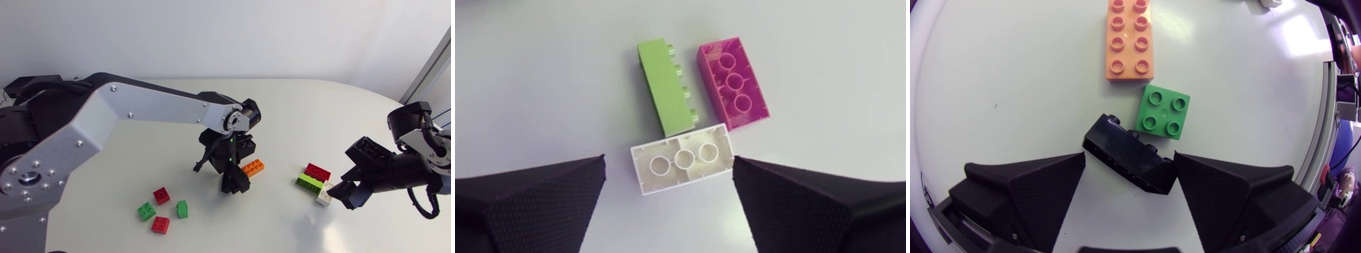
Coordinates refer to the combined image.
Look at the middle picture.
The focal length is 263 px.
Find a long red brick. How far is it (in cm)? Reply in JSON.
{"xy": [732, 83], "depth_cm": 18.3}
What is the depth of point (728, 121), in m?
0.168
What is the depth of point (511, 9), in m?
0.207
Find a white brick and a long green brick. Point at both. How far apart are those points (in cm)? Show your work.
White brick: pixel (684, 160), depth ≈ 16.3 cm
Long green brick: pixel (667, 84), depth ≈ 16.4 cm
Offset across the image ≈ 4.9 cm
Depth offset = 16.4 - 16.3 = 0.1 cm
Straight-line distance = √(offset across the image² + depth offset²) = √(4.9² + 0.1²) = 4.9 cm
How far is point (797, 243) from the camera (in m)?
0.064
